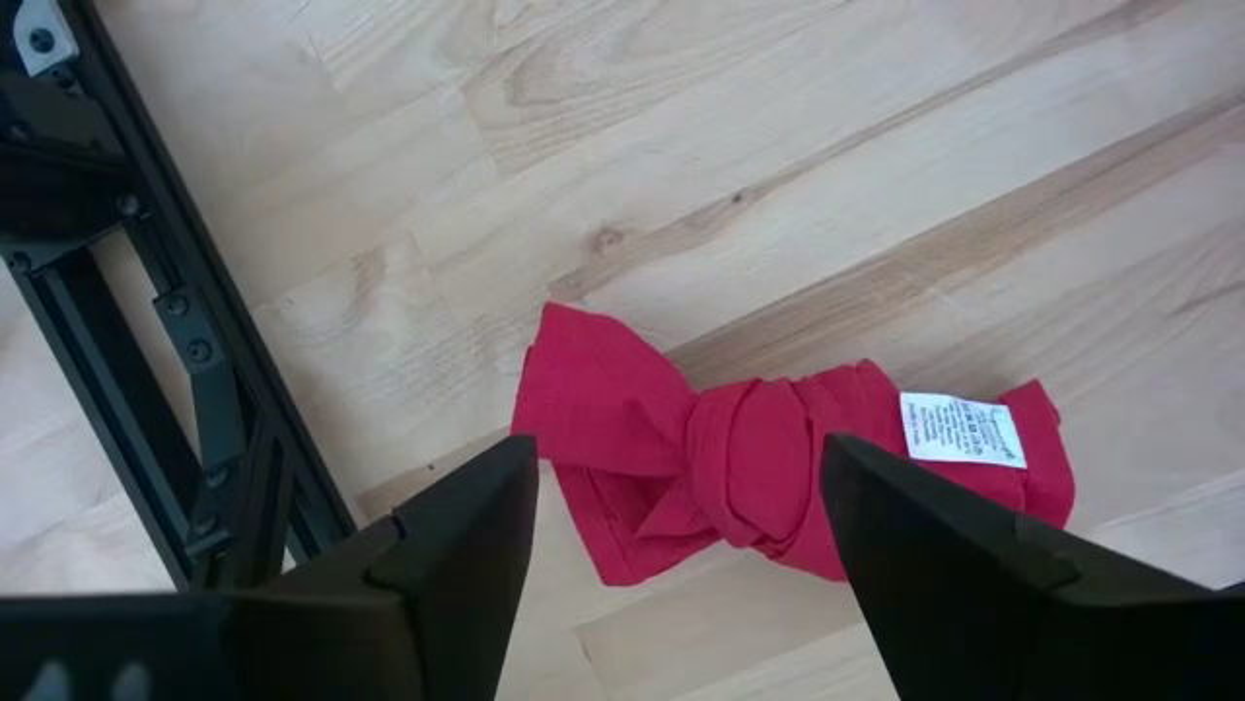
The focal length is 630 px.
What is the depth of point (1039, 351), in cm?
25.5
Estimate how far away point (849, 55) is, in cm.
24.9
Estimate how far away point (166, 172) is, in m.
0.26
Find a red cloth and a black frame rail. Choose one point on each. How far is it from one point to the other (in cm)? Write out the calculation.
Red cloth: at (685, 466), depth ~ 23.0 cm
Black frame rail: at (240, 503), depth ~ 22.7 cm
Offset in the image plane ~ 16.3 cm
Depth offset = 23.0 - 22.7 = 0.3 cm
Distance = sqrt(offset in the image plane**2 + depth offset**2) = sqrt(16.3**2 + 0.3**2) = 16.3 cm
